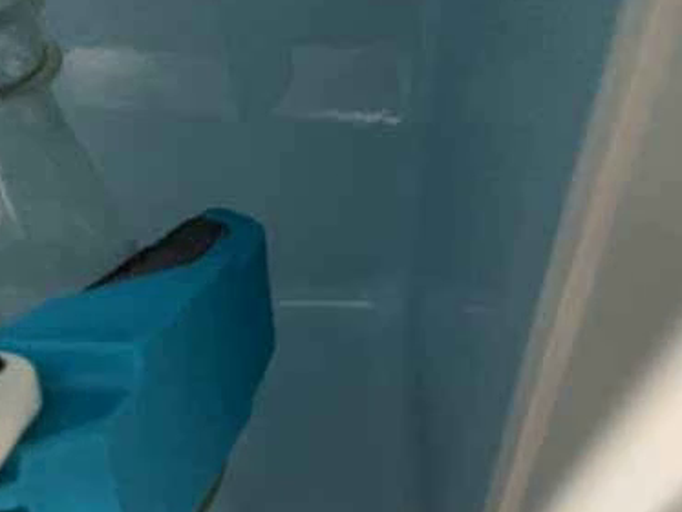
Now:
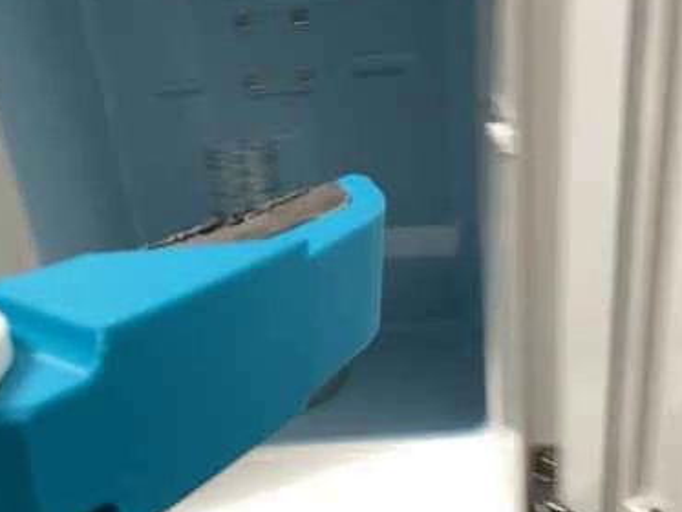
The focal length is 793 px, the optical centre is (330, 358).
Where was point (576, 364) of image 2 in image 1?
out of view
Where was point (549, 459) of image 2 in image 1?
out of view
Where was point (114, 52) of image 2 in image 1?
out of view
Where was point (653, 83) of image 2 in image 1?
out of view
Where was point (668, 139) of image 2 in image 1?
out of view
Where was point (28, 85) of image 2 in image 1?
out of view
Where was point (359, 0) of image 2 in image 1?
out of view
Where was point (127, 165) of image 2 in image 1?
out of view
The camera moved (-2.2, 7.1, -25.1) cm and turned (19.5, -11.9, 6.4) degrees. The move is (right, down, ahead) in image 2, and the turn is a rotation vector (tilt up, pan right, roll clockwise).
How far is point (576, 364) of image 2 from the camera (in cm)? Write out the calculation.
Same point in image 1: out of view, so can't triangulate
Depth by eye: about 26.0 cm
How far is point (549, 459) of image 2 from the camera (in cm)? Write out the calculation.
Same point in image 1: out of view, so can't triangulate
Depth by eye: about 29.3 cm
